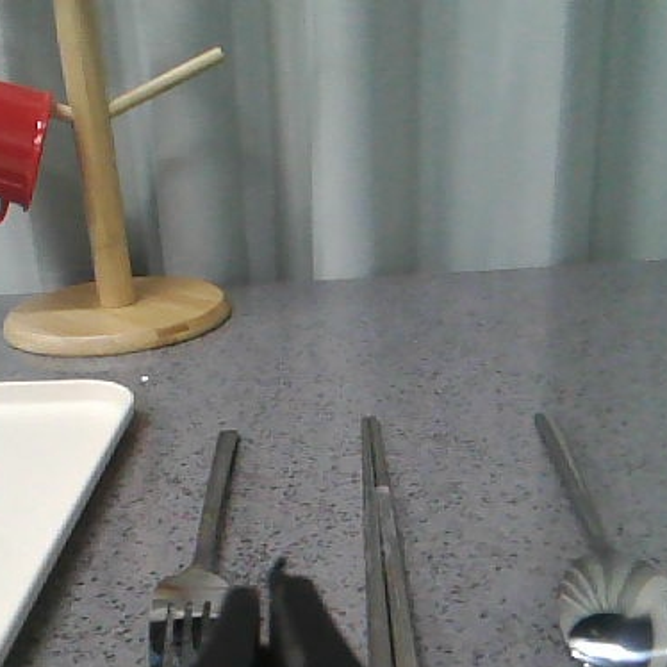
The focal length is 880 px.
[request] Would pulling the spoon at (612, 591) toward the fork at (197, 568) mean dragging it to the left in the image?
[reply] yes
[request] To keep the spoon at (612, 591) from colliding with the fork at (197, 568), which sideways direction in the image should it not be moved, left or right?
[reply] left
